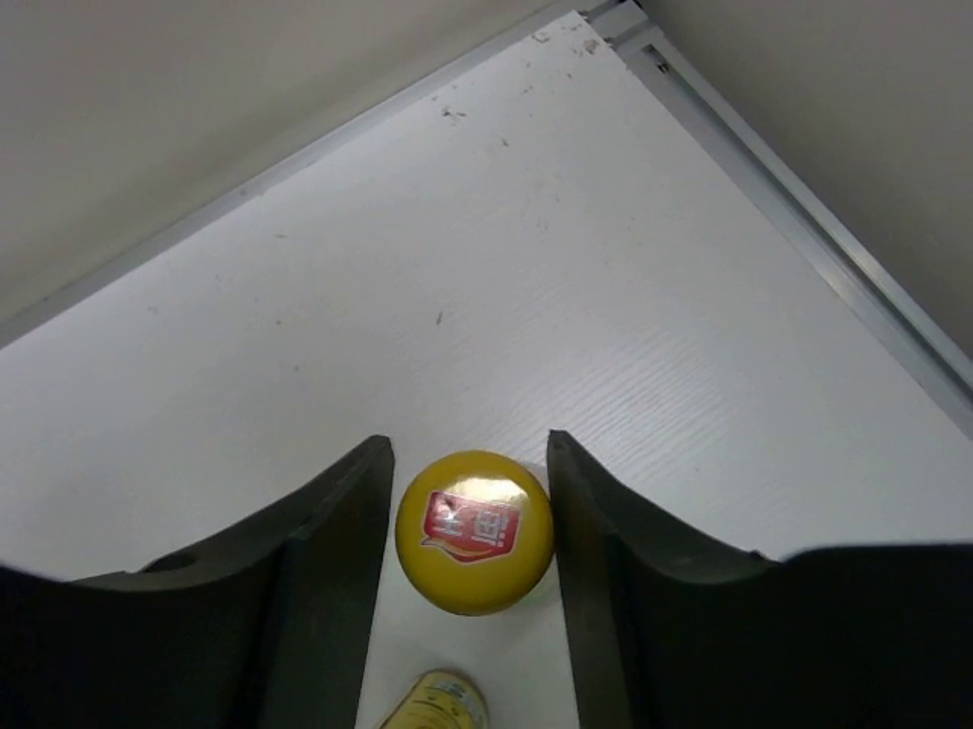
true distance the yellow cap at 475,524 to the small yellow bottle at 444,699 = 0.159m
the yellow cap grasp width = 0.032m
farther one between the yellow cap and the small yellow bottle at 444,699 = the small yellow bottle
